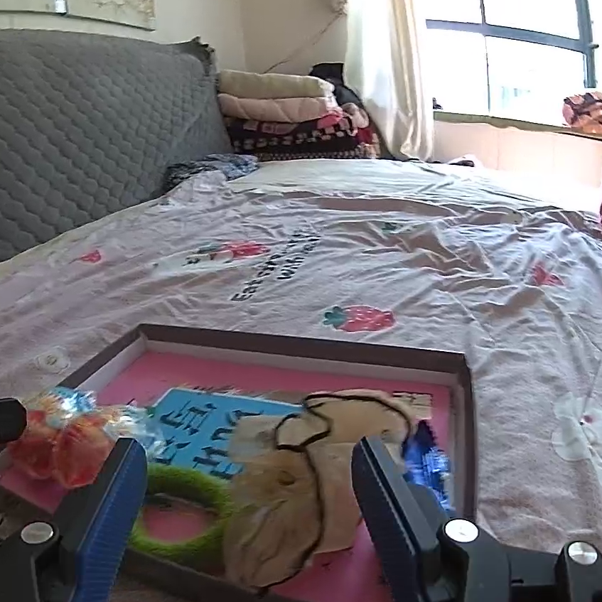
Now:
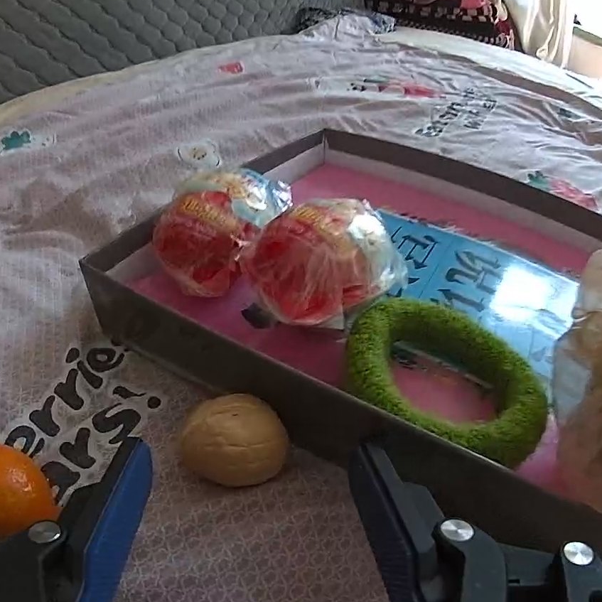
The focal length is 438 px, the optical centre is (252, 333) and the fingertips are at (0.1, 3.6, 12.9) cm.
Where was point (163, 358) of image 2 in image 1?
[26, 519]
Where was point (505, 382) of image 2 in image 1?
[219, 511]
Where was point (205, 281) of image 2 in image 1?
[40, 468]
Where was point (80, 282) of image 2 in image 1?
out of view
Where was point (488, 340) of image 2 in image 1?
[207, 485]
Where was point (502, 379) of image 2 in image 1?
[216, 509]
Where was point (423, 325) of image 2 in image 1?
[166, 481]
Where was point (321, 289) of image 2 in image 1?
[88, 469]
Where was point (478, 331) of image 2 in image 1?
[201, 480]
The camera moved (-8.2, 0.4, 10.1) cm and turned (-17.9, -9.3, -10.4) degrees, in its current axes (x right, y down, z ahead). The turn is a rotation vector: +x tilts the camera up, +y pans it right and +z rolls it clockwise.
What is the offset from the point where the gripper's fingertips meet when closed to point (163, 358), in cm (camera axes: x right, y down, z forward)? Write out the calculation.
Match in image 1: (26, 519)
Lens distortion: too large to triangulate
Depth by eye ≈ 17.4 cm
Right of the camera = (x - centre x) × depth / focal length = (163 - 252) × 17.4 / 438 = -3.5 cm
Down from the camera = (y - centre y) × depth / focal length = (358 - 333) × 17.4 / 438 = 1.0 cm
From the fingertips = (right, down, depth) - fingertips = (-3.5, 1.0, 17.4) - (0.1, 3.6, 12.9) = (-3.6, -2.6, 4.5) cm
If I closed now, would that point be between the fingertips? no
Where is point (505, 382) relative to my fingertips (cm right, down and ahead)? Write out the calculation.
Match in image 1: (219, 511)
Lens distortion: too large to triangulate
Depth by eye ≈ 13.7 cm
Right of the camera ≈ 9.1 cm
Down from the camera ≈ 1.8 cm
From the fingertips = (right, down, depth) - fingertips = (9.1, 1.8, 13.7) - (0.1, 3.6, 12.9) = (9.0, -1.8, 0.8) cm
If I closed now, would that point be between the fingertips? no
